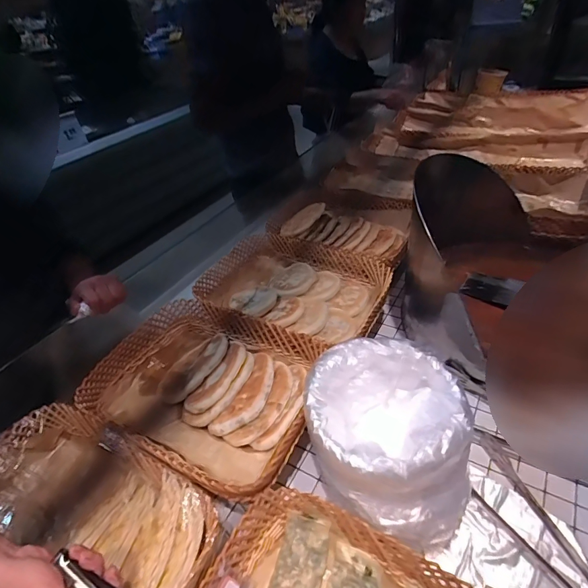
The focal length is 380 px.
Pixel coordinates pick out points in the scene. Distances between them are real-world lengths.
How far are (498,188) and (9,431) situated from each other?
3.847 ft

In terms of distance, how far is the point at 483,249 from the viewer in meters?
0.982

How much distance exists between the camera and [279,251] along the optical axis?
105.8 centimetres

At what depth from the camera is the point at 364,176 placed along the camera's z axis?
4.703 ft

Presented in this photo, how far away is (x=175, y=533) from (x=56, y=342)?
1.444 ft

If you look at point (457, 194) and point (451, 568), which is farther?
point (457, 194)

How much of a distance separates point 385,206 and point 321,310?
1.556ft

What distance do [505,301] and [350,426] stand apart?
1.626 feet

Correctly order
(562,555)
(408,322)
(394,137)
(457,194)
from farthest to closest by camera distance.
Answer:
1. (394,137)
2. (457,194)
3. (408,322)
4. (562,555)

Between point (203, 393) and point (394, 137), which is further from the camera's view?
point (394, 137)

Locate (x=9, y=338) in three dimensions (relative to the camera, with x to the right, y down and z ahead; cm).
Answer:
(-46.4, 7.3, 62.6)

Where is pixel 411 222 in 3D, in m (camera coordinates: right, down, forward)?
(0.292, -0.178, 0.956)

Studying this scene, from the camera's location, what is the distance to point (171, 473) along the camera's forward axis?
54.4 centimetres

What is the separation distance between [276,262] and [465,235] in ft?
1.821

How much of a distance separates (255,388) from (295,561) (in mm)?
266

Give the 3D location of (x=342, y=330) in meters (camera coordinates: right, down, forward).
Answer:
(0.101, 0.077, 0.812)

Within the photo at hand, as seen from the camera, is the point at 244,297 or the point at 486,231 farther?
the point at 486,231

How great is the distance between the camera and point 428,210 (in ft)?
3.480

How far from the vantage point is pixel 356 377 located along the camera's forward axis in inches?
23.85

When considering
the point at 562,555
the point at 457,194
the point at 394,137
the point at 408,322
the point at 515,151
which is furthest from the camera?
the point at 394,137

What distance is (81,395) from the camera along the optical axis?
682 millimetres

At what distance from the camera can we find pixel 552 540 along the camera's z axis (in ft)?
1.774

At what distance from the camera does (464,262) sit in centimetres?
97.5
